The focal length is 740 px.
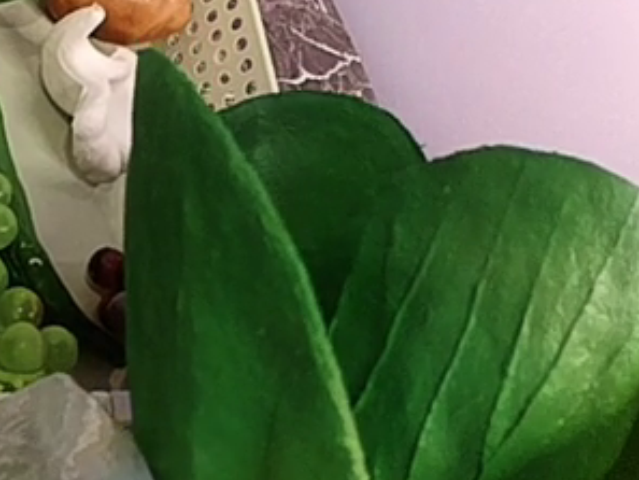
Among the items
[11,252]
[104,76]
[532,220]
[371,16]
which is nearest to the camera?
[532,220]

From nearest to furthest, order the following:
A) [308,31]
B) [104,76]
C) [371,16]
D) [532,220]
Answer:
1. [532,220]
2. [104,76]
3. [308,31]
4. [371,16]

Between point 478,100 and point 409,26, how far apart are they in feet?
0.359

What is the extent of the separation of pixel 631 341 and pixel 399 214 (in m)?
0.039

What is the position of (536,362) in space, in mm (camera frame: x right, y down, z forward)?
(31, 17, 100)

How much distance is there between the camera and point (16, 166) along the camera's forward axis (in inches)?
12.17

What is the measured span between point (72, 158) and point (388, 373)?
303 millimetres

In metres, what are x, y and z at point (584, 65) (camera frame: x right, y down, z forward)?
(0.265, -0.174, 0.694)

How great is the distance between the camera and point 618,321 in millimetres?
100

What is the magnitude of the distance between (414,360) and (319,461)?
20 millimetres

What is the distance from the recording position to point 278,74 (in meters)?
0.585

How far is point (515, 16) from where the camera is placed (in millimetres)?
722

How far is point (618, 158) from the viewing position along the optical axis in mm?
691

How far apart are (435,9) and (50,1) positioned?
1.596 ft

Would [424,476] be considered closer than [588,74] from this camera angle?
Yes

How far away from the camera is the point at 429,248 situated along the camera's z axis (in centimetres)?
10.4

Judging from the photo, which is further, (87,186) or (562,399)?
(87,186)

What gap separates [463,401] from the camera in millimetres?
103

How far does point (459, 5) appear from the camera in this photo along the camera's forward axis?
0.750 meters

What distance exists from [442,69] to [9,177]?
22.07 inches

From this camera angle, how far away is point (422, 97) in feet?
2.576

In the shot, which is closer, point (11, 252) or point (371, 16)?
point (11, 252)

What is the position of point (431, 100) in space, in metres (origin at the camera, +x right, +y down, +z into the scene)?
(0.121, -0.149, 0.779)
